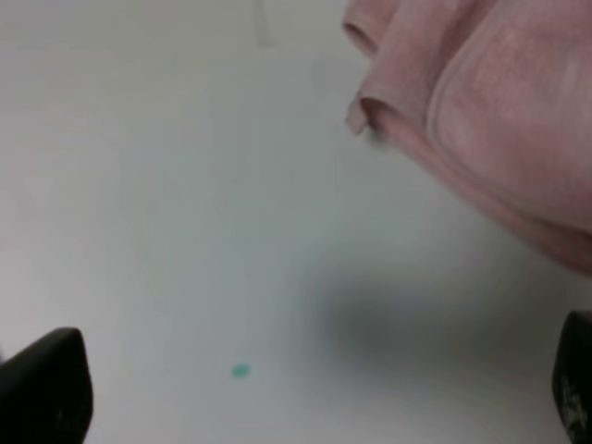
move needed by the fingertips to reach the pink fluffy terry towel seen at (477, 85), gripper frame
right: 3.1 inches; up: 1.3 inches; forward: 6.5 inches
